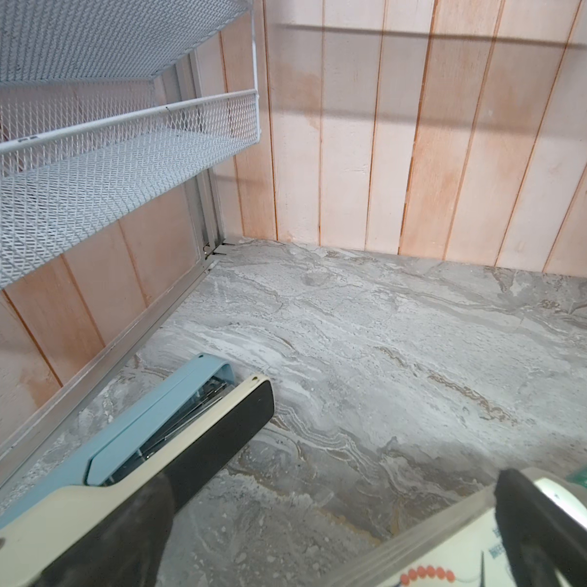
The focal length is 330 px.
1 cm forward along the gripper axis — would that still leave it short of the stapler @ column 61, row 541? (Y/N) Y
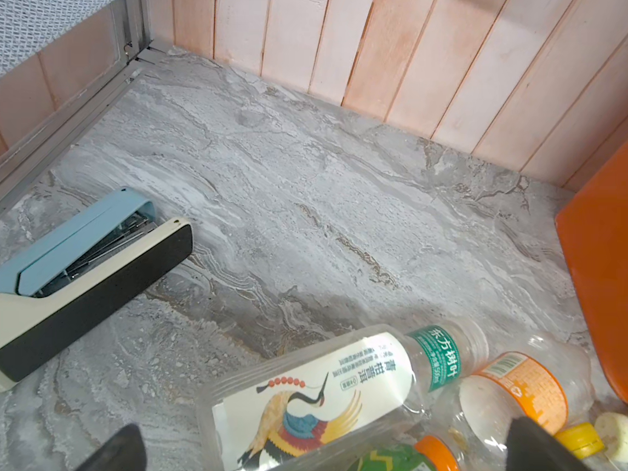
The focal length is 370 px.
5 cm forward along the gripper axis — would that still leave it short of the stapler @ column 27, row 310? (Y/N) Y
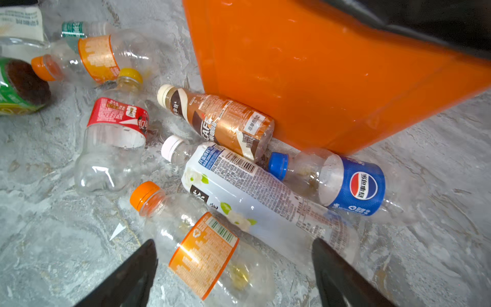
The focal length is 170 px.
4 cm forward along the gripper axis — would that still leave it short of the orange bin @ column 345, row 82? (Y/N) Y
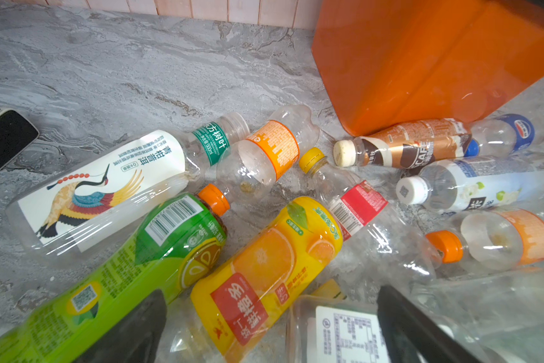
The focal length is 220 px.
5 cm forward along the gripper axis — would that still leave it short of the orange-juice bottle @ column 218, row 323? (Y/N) N
